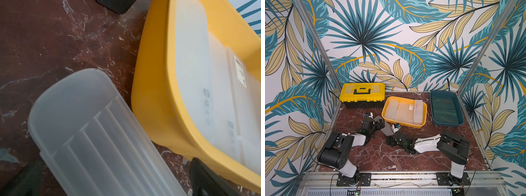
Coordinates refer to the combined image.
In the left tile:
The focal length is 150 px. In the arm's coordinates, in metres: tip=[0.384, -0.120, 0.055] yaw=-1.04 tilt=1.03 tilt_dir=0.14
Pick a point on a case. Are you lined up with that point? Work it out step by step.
Case: at (100, 138)
Going straight down, the gripper lands at: (91, 162)
Offset right in the picture: about 0.007 m
Offset up in the picture: about 0.017 m
Picture right, in the arm's axes = (cos(yaw), sin(yaw)) = (cos(-1.04), sin(-1.04)) = (0.506, -0.862)
Picture up, in the arm's axes = (-sin(yaw), cos(yaw)) = (0.862, 0.506)
Move = offset right * picture right + offset up * picture up = 0.007 * (0.506, -0.862) + 0.017 * (0.862, 0.506) = (0.018, 0.003) m
Target = tip + move = (0.384, -0.120) + (0.018, 0.003) = (0.402, -0.117) m
Distance to move = sqrt(0.018^2 + 0.003^2) = 0.018 m
Lined up (within 0.02 m)? 0.018 < 0.02, so yes
